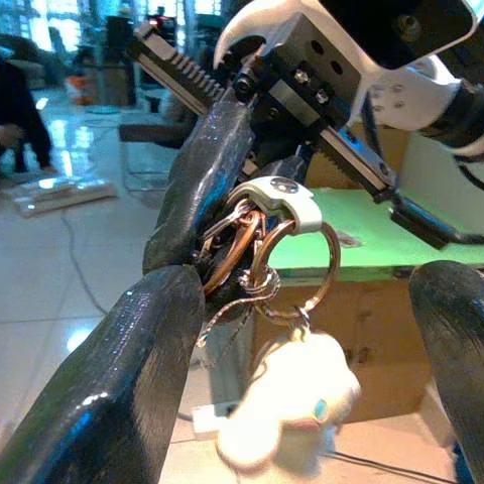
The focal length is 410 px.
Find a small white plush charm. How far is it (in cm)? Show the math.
Pixel: (303, 392)
Edges: (250, 385), (332, 429)
Apparent size = √((332 − 250)² + (429 − 385)²) = 93 px
True size ≈ 2.6 cm
Distance = focal length × true size ÷ apparent size = 410 × 2.6 ÷ 93 = 11.5 cm
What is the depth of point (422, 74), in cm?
22.8
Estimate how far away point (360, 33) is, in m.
0.13
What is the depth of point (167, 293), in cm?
8.1
